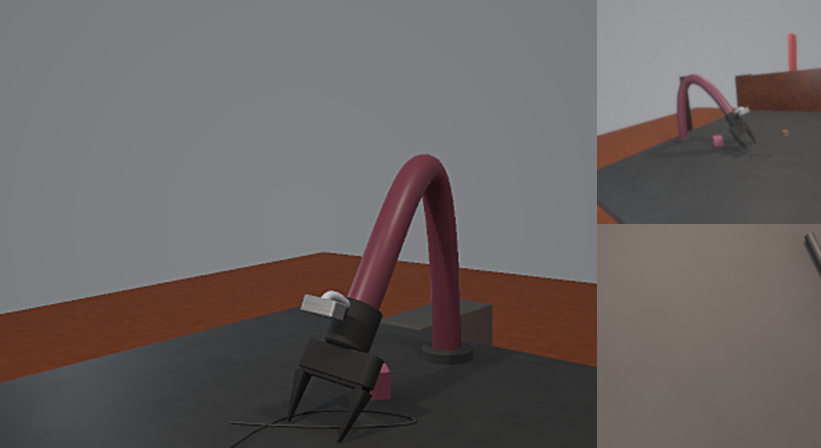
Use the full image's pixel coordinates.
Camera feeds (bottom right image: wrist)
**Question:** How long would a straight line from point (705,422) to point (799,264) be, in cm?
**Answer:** 7.8cm.

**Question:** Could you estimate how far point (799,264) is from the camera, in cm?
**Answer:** 19.7cm.

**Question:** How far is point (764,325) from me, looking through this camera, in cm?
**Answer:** 18.3cm.

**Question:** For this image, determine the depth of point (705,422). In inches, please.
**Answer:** 6.5in.

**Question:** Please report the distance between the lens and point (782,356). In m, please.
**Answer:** 0.177m.

